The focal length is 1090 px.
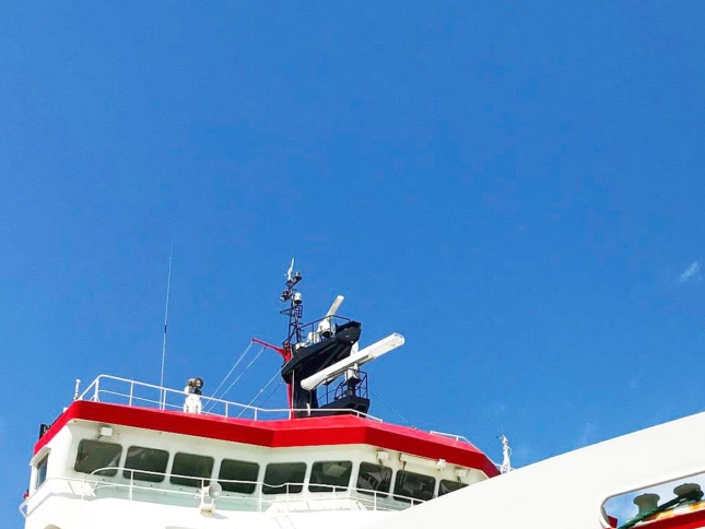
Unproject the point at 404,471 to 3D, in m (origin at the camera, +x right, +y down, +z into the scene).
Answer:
(0.69, 2.76, 14.26)

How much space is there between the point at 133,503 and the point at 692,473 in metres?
7.31

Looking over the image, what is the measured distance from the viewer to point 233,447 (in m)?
13.8

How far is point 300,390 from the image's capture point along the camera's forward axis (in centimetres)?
1905

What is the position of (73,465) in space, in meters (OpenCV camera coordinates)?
(-3.46, 2.52, 13.74)

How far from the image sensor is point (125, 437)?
45.3 feet

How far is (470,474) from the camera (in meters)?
14.8

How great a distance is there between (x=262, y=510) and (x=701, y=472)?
741 centimetres

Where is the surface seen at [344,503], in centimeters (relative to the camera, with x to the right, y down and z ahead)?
(-10, 302, 1360)

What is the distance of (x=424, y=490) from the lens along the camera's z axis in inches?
572

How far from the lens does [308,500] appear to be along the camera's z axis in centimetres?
1355

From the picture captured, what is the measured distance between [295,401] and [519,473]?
11654mm

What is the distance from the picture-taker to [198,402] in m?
15.4

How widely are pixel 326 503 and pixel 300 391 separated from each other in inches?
220

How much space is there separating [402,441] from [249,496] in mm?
2124

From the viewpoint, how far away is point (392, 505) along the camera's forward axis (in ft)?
46.1

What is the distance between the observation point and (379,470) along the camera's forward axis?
1404 cm

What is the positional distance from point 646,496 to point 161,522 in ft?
21.0
